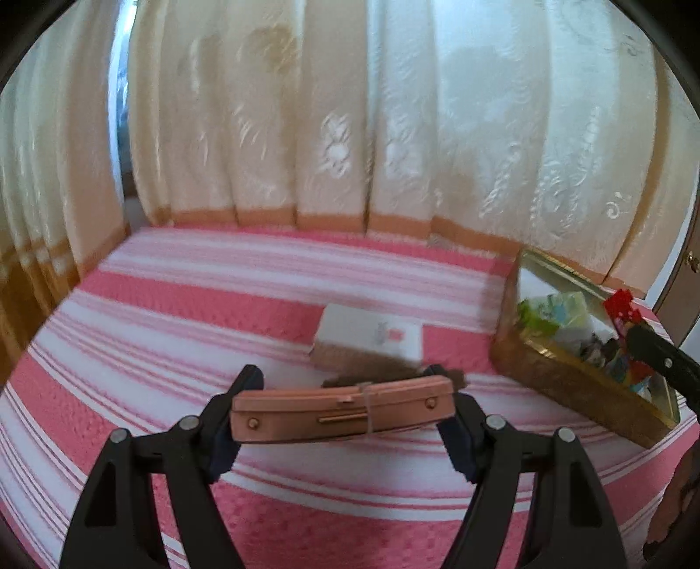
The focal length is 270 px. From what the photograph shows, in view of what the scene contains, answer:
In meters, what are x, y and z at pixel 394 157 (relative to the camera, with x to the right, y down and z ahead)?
(0.061, -0.166, 0.278)

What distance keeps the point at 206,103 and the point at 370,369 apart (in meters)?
0.366

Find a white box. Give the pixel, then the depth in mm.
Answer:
[372, 335], 187 mm

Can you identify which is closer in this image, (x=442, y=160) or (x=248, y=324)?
(x=248, y=324)

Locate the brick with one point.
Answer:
[621, 307]

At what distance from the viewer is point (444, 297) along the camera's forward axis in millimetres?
278

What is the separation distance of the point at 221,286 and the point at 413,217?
0.252 m

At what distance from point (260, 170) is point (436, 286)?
269mm

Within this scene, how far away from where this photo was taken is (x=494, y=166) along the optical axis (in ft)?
0.905

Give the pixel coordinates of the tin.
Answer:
[568, 385]

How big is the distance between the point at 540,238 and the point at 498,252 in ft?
0.286

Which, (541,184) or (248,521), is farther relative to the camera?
(541,184)

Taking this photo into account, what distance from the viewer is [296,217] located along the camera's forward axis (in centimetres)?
35.9

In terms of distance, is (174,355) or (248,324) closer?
(174,355)

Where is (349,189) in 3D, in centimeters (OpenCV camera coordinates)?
(0.8, -13.9, 32.0)

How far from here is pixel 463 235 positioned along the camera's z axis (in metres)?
0.357

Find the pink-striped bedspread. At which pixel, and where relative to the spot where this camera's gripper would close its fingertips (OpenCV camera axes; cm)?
(175,315), offset (-16.1, -1.9, 9.1)

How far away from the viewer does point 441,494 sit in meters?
0.124

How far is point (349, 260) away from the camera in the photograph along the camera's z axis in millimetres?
319

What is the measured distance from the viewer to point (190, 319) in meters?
0.221

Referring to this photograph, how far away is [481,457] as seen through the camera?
0.062 meters

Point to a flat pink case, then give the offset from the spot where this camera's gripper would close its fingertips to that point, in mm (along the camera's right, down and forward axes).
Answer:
(306, 423), offset (-11, 2, -57)
